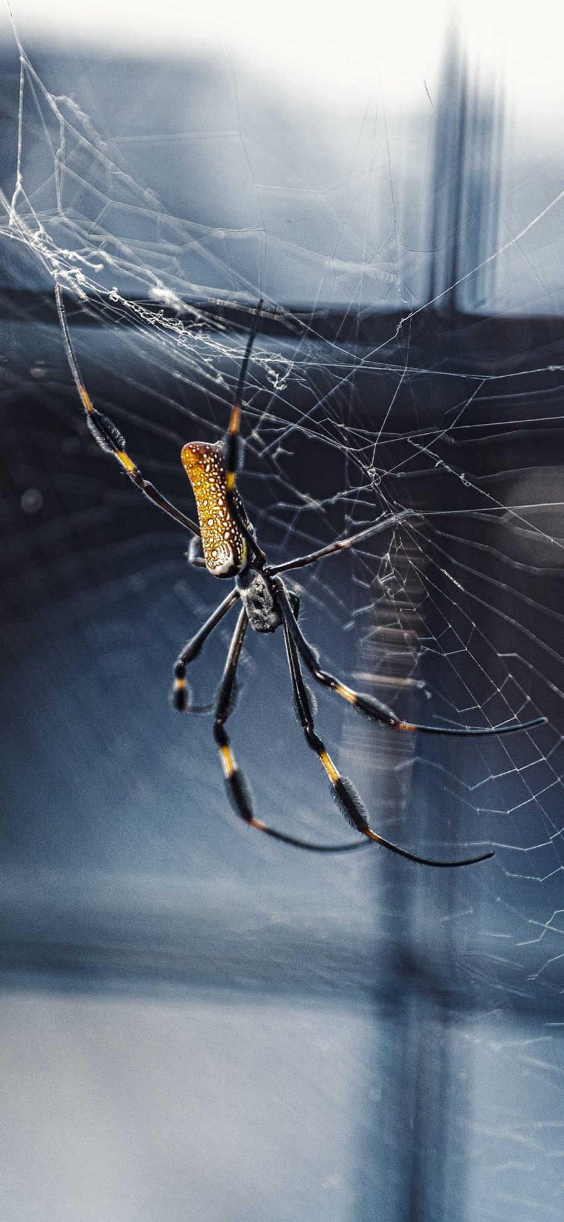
How far into the scene is the golden orb weaver spider at (260,607), counting from the camera?
=> 125 mm
What's the end-to-end length of the golden orb weaver spider at (260,607)?
=> 98 mm
